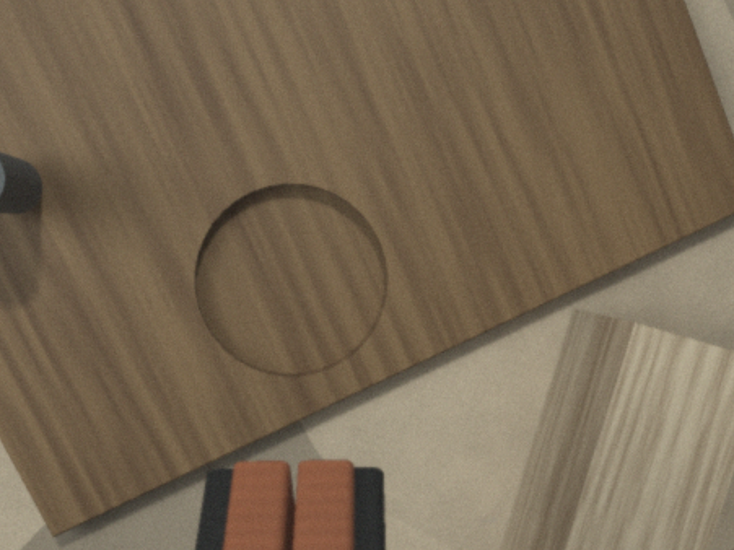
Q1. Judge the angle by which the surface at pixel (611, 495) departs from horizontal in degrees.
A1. 0

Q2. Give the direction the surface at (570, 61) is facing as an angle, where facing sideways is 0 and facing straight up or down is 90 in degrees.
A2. 90

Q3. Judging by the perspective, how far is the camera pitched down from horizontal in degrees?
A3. 81

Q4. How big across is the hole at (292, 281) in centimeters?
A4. 5

